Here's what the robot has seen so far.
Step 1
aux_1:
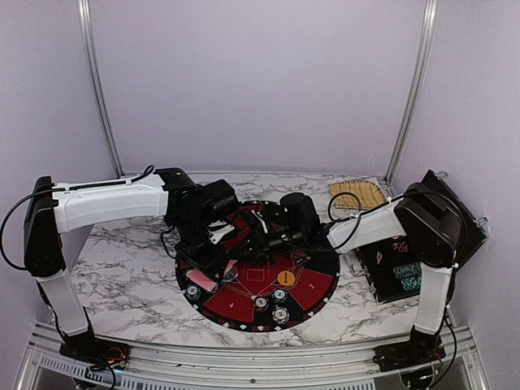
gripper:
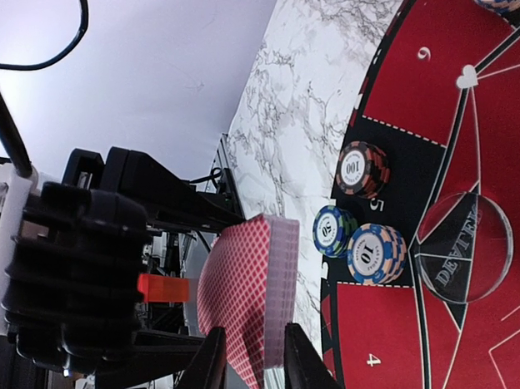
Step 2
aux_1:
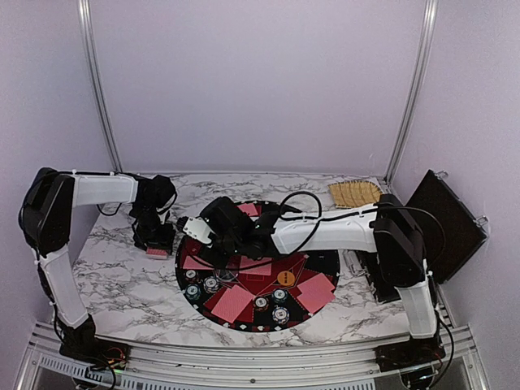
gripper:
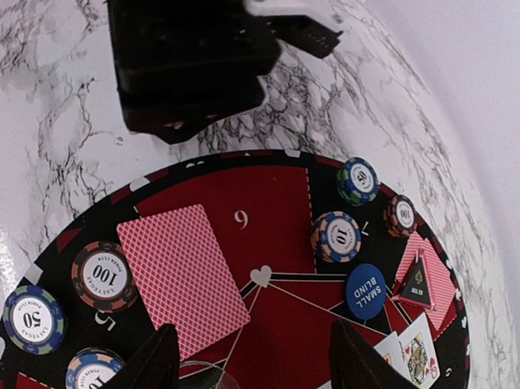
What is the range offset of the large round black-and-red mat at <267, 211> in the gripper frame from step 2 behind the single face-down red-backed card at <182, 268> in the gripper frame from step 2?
4.7 cm
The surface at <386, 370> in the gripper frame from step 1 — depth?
15.8 cm
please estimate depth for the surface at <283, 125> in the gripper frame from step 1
36.6 cm
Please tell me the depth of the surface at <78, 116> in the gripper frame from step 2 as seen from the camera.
18.0 cm
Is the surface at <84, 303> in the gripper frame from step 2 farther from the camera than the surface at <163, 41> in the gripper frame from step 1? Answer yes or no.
No
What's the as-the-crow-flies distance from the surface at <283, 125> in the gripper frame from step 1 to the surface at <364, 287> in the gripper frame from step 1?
23.7 cm
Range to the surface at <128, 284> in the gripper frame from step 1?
4.3 cm
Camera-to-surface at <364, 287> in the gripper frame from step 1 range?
19.7 cm
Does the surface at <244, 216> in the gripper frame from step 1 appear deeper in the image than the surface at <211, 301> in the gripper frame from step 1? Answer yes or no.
Yes
